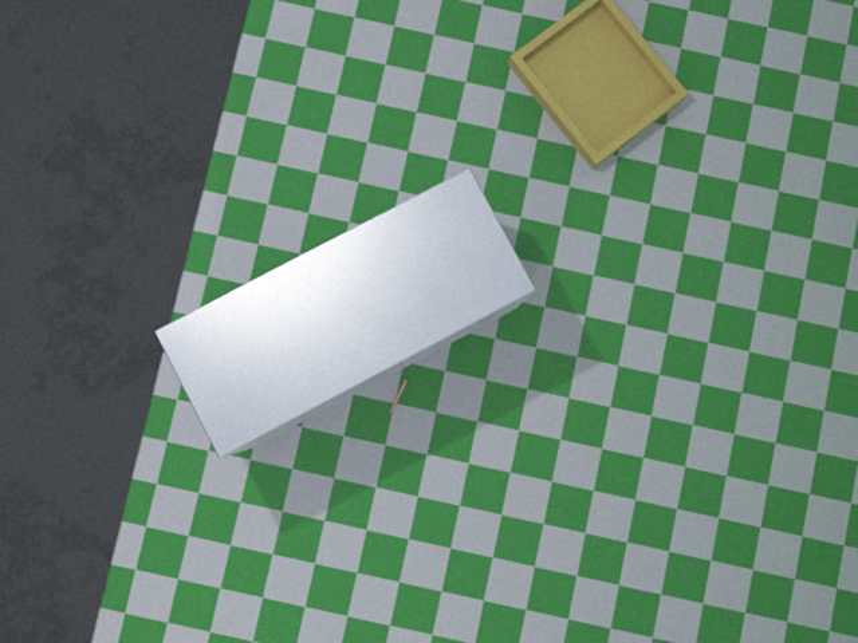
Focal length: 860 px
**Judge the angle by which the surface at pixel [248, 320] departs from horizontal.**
0 deg.

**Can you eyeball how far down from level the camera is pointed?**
85 deg.

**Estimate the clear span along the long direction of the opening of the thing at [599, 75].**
0.108 m.

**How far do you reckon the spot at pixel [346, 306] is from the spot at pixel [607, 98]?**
0.326 m.

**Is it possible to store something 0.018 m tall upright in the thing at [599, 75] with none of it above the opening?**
No.

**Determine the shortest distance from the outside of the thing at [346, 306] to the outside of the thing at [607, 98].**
0.116 m.

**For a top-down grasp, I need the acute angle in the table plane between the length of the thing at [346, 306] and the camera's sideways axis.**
28 deg.

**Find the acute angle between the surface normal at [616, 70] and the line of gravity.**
0 deg.

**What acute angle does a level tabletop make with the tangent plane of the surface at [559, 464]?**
0 deg.

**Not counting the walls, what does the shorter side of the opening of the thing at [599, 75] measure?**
0.090 m.

